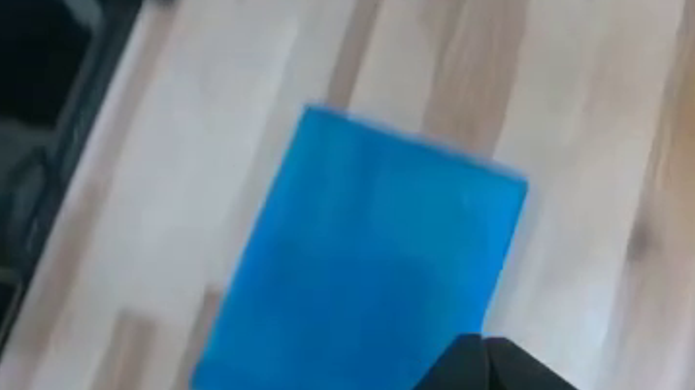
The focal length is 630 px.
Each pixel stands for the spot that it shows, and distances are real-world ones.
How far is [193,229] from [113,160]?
0.065 m

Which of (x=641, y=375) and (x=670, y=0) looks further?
(x=670, y=0)

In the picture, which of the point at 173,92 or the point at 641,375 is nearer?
the point at 641,375

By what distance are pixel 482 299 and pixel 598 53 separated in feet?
0.548

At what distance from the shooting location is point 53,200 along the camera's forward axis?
38.6cm

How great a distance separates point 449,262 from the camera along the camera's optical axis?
343 mm

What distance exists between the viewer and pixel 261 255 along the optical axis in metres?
0.358

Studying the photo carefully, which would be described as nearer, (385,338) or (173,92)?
(385,338)

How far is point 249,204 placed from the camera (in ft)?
1.221

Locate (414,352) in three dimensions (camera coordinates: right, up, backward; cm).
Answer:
(3.6, -8.5, -33.2)

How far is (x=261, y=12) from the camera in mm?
404

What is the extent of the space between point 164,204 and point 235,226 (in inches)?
1.73

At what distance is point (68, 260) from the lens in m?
0.375

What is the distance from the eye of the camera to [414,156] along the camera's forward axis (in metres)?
0.363

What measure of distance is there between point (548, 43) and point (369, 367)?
0.720 feet

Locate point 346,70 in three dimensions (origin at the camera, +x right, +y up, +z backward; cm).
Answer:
(0.1, 7.4, -38.8)

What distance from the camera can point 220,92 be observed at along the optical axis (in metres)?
0.393

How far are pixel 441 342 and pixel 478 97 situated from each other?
5.75 inches

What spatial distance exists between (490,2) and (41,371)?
0.335m

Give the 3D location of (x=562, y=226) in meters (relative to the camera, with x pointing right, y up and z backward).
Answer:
(0.123, -0.018, -0.348)

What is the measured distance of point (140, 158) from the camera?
38.7 cm
